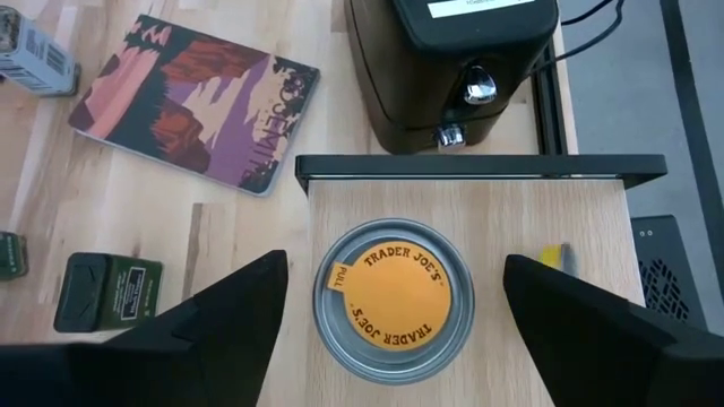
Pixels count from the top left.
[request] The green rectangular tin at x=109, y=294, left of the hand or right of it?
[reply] left
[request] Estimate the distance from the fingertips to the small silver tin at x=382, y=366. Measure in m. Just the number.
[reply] 0.03
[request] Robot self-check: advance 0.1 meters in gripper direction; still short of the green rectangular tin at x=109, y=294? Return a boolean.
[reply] True
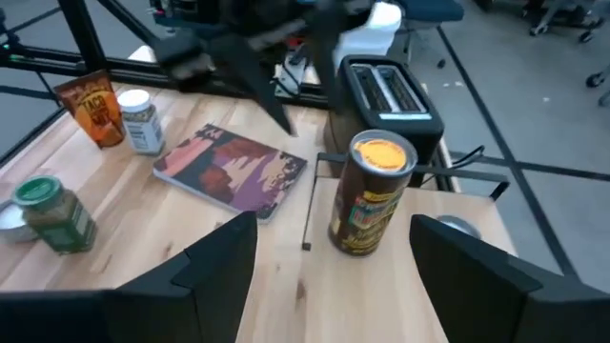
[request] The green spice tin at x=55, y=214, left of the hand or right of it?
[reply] left
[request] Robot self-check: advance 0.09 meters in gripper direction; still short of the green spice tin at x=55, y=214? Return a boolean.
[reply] True
